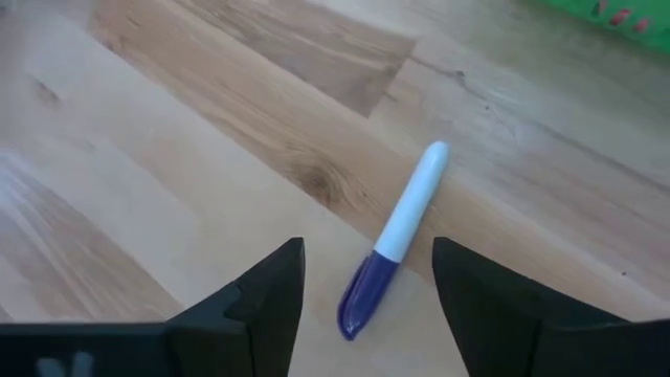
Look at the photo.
will need to grip the purple-capped marker at column 363, row 293, how wide is it
I need it in mm.
around 12mm
What length does the purple-capped marker at column 363, row 293 have, in mm?
around 90mm
Tell me the distance from the camera to the green slotted plastic basket at column 639, row 17. I need it in mm.
around 112mm
